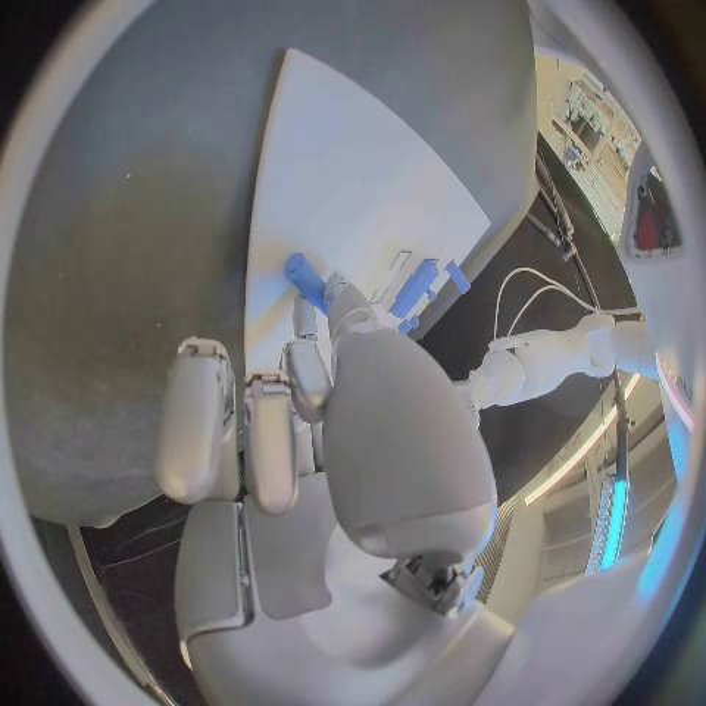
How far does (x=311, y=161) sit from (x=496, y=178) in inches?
10.00

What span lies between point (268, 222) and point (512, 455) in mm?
1328

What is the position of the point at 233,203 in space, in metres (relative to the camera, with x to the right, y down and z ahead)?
(-0.048, -0.051, 0.067)

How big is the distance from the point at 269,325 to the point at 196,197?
0.090 meters

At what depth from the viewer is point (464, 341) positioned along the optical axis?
0.769 meters

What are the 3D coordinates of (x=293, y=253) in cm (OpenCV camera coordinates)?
(-2.9, -4.4, 10.4)

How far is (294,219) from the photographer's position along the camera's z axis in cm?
8.8

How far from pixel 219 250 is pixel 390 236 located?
4.77 inches

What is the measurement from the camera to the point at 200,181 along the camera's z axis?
5.1 cm

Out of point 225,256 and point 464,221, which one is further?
point 464,221

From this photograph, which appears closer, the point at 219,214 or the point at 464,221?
the point at 219,214

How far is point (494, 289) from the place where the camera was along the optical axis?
2.035ft

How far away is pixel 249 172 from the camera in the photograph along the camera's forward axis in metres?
0.062

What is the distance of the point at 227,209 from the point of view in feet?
0.220

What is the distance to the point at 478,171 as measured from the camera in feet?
0.470

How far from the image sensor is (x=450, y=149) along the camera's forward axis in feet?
0.345

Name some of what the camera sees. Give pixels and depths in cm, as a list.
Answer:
- short blue peg [305,281]: 10.9 cm

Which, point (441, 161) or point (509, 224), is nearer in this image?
point (441, 161)
